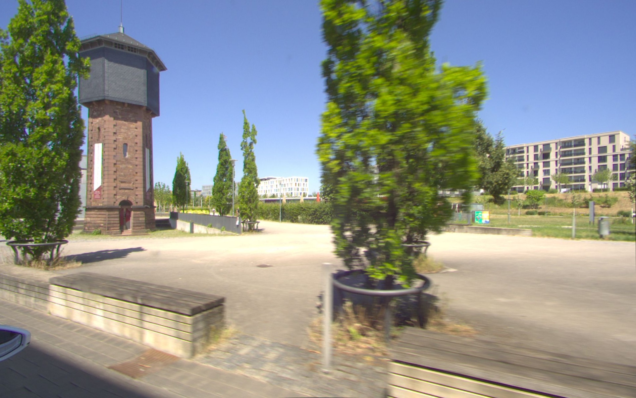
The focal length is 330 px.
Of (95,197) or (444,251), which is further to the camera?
(95,197)

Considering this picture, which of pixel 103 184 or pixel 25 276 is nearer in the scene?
pixel 25 276

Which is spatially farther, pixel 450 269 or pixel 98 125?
pixel 98 125

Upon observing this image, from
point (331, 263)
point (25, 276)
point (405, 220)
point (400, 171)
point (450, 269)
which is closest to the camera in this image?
point (405, 220)

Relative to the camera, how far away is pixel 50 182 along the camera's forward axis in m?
8.02

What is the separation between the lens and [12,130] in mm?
7948

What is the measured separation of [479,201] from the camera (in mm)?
3604

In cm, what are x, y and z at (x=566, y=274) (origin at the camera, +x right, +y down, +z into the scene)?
(563, 152, 739)

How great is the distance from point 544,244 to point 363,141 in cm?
1243

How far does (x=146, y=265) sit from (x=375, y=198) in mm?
7803

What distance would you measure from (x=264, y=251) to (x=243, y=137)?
9962 mm

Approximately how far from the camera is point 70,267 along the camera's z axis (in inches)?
325

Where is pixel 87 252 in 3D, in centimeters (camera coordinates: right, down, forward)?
(-776, 155, 1094)

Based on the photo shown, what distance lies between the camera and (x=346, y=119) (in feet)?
12.1

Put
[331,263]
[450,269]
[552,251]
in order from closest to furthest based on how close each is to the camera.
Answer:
1. [450,269]
2. [331,263]
3. [552,251]

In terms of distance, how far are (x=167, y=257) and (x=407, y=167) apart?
8914 mm

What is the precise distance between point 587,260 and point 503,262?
2380 mm

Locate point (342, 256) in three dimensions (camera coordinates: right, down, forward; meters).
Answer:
(0.79, 1.66, 10.80)

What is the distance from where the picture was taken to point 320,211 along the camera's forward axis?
3228 cm

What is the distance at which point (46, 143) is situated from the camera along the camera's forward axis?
25.8ft

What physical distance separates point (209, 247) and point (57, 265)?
17.4 feet

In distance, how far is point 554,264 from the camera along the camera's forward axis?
8.69m

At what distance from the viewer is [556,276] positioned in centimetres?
727
